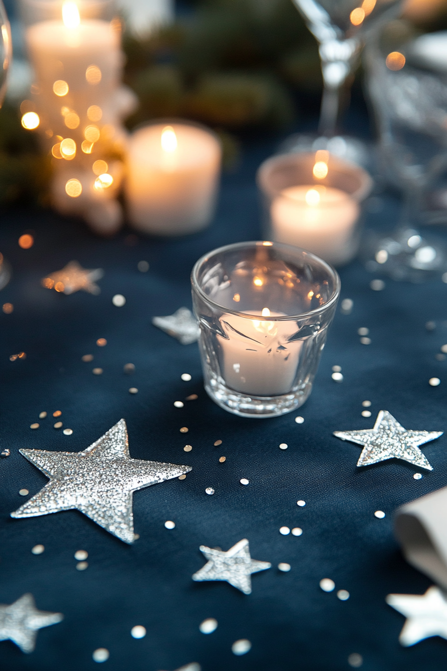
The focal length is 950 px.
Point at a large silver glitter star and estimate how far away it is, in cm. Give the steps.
Location: (97, 481)
Endpoints: (11, 513), (190, 469)
Span in pixels = √((190 - 11)² + (513 - 469)²) = 184 px
Real span ≈ 7.6 cm
Distance = focal length × real span / span in pixels = 950 × 7.6 / 184 = 39.2 cm
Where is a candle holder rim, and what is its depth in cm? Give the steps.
Location: (259, 317)
Endpoints: (191, 272), (339, 290)
Span in pixels = √((339 - 191)² + (290 - 272)²) = 149 px
Real span ≈ 6.5 cm
Distance = focal length × real span / span in pixels = 950 × 6.5 / 149 = 41.4 cm
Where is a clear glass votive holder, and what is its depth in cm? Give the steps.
Location: (262, 325)
Endpoints: (254, 416), (269, 241)
Span in pixels = √((269 - 254)² + (416 - 241)²) = 176 px
Real span ≈ 7.8 cm
Distance = focal length × real span / span in pixels = 950 × 7.8 / 176 = 42.1 cm
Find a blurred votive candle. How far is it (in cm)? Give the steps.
Location: (172, 178)
Endpoints: (164, 233), (181, 122)
Span in pixels = √((181 - 164)² + (233 - 122)²) = 112 px
Real span ≈ 6.5 cm
Distance = focal length × real span / span in pixels = 950 × 6.5 / 112 = 55.1 cm
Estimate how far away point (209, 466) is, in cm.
40.2
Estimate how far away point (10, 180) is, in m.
0.546
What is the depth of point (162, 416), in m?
0.426
